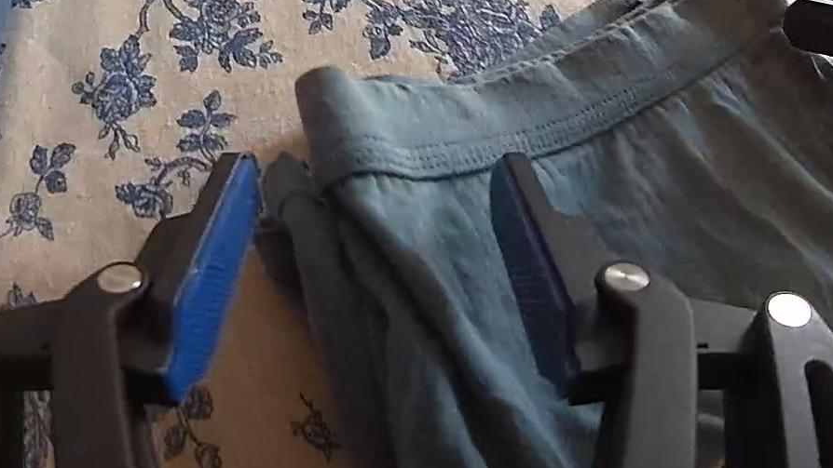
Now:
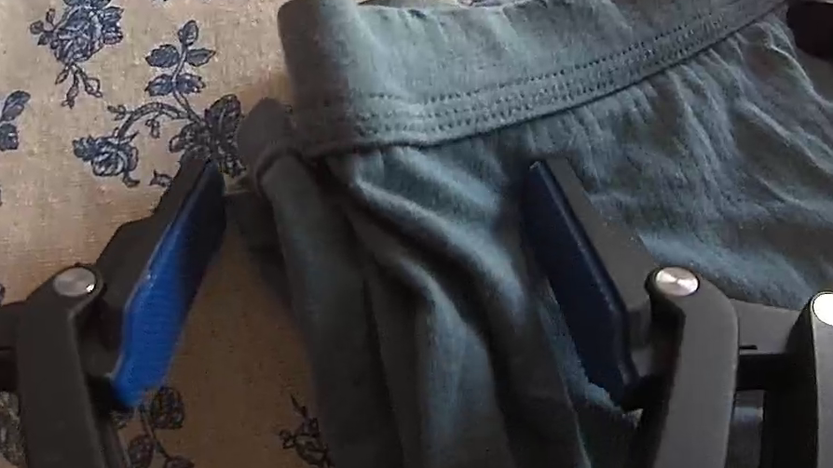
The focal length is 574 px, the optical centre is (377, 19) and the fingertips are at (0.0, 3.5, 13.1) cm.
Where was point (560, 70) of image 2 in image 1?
[522, 130]
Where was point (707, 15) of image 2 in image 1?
[650, 79]
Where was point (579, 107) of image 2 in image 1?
[539, 157]
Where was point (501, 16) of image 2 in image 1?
[471, 92]
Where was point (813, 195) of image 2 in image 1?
[742, 235]
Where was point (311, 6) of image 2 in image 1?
[317, 76]
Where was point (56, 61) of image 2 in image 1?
[97, 119]
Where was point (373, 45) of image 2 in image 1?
[367, 106]
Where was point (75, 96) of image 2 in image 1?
[115, 150]
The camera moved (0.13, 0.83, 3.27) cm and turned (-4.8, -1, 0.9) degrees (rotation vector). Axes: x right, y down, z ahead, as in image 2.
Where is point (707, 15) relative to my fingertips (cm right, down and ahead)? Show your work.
Same point in image 1: (650, 79)
Lens distortion: too large to triangulate
Depth by eye ≈ 14.1 cm
Right of the camera ≈ 9.2 cm
Down from the camera ≈ -0.1 cm
From the fingertips = (right, down, depth) - fingertips = (9.2, -0.1, 14.1) - (0.0, 3.5, 13.1) = (9.2, -3.6, 1.0) cm
Between the fingers? no
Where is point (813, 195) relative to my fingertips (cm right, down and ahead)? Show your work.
Same point in image 1: (742, 235)
Lens distortion: too large to triangulate
Depth by eye ≈ 11.3 cm
Right of the camera ≈ 11.5 cm
Down from the camera ≈ 4.7 cm
From the fingertips = (right, down, depth) - fingertips = (11.5, 4.7, 11.3) - (0.0, 3.5, 13.1) = (11.5, 1.2, -1.8) cm
Between the fingers? no
